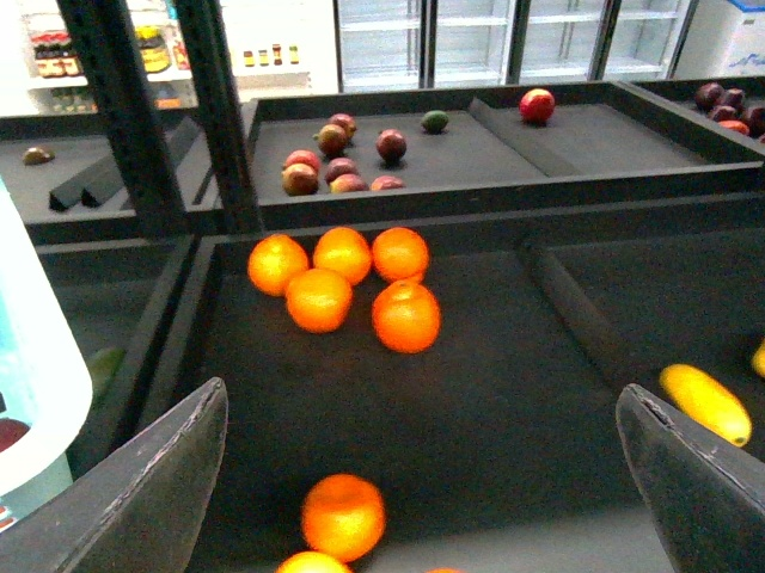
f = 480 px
Question: In the approach direction, what's the distance between the fingertips and the basket near [36, 369] in m? Digits only.
Answer: 0.104

Question: The basket near [36, 369], left of the hand or right of it?
Answer: left

